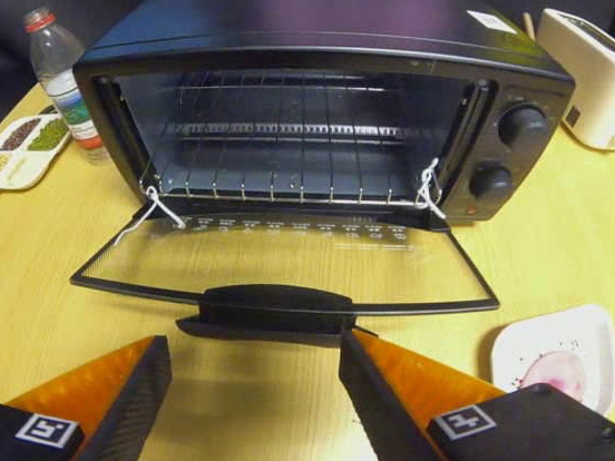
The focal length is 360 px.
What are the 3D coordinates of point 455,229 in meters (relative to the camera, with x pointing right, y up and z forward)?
(0.146, -0.003, 0.334)

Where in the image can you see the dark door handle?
(277,309)

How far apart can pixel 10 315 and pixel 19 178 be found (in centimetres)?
21.3

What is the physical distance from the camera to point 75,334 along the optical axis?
0.830 ft

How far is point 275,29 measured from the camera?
0.180m

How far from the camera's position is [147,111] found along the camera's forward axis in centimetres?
25.1

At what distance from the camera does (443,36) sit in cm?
18.3

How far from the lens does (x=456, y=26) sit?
0.195 metres

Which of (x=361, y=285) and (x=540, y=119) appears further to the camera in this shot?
(x=361, y=285)

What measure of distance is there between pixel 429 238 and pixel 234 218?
0.186 m

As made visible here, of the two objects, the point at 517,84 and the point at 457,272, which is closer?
the point at 517,84

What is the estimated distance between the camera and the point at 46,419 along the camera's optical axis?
0.216 feet

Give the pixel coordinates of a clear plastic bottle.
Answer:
[66,84]

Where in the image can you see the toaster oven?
[311,100]

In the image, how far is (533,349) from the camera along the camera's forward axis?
0.824ft

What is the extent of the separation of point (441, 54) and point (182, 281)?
0.275m

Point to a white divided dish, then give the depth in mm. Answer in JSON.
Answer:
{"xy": [21, 155], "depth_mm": 368}

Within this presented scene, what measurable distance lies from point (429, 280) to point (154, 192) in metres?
0.256

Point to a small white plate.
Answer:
(574, 335)

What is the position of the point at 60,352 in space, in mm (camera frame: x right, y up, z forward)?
(-205, -132, 240)

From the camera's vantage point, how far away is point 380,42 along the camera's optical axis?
0.567 feet

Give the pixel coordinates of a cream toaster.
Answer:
(602, 77)
